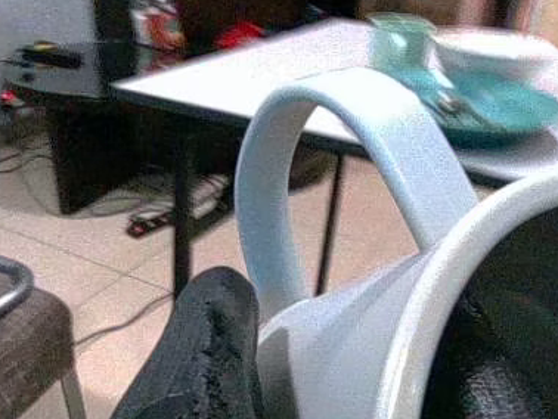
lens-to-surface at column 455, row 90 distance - 728 mm
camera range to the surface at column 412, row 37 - 764 mm
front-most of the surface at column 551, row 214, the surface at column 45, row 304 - the surface at column 551, row 214
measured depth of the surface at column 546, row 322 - 105 mm
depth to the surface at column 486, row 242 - 65 mm
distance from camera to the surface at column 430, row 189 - 79 mm
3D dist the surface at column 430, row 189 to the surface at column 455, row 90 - 690 mm
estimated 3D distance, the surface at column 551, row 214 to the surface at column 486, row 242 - 14 mm
